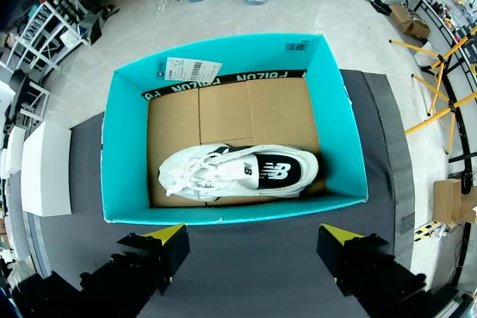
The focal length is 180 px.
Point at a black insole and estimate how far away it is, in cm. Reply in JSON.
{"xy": [278, 169], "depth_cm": 31.9}
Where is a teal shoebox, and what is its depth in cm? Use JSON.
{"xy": [259, 56], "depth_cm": 30.6}
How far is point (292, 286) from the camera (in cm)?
33.5
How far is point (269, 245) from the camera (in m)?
0.350
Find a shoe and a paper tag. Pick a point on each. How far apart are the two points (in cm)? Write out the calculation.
Shoe: pixel (205, 172), depth ≈ 28.8 cm
Paper tag: pixel (181, 69), depth ≈ 30.5 cm
Difference across the image ≈ 21.1 cm
Depth difference = 30.5 − 28.8 = 1.7 cm
Distance = √(difference across the image² + depth difference²) = √(21.1² + 1.7²) = 21.2 cm
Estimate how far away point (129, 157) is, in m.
0.303
